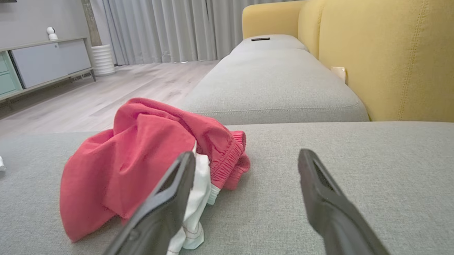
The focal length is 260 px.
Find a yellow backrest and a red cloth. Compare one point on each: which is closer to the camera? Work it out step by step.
Yellow backrest: pixel (435, 28), depth ≈ 51.3 cm
Red cloth: pixel (119, 163), depth ≈ 21.8 cm
Depths: 21.8 < 51.3
Answer: red cloth
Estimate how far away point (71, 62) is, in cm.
260.5
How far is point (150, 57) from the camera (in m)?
3.928
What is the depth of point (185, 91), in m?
2.228
